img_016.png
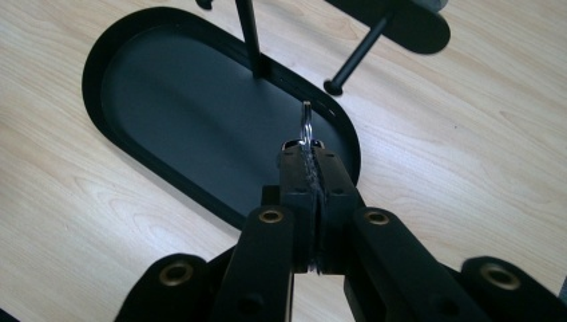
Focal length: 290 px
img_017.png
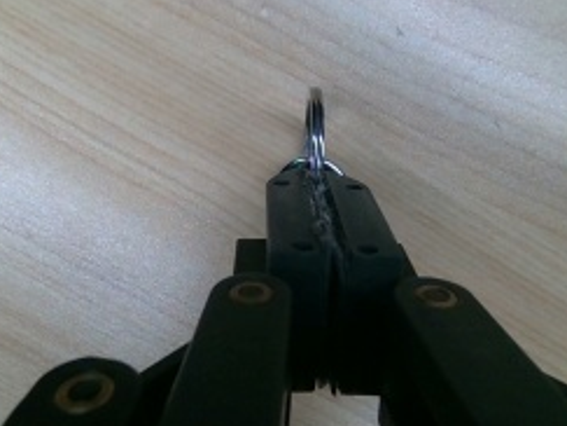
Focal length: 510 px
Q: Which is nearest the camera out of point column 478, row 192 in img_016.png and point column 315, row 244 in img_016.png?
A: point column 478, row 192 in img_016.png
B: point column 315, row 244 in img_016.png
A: B
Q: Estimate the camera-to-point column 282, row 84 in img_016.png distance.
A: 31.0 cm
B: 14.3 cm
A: A
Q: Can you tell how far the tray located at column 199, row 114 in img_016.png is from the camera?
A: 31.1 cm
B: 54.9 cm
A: A
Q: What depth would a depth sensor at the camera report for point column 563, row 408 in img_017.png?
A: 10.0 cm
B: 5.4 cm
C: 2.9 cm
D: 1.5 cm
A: B
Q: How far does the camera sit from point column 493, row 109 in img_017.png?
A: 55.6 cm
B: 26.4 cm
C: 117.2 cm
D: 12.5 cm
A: D
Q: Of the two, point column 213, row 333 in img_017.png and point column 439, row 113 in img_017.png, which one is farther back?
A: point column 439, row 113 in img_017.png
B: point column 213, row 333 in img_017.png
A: A
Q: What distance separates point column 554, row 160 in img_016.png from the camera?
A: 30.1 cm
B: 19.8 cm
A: A
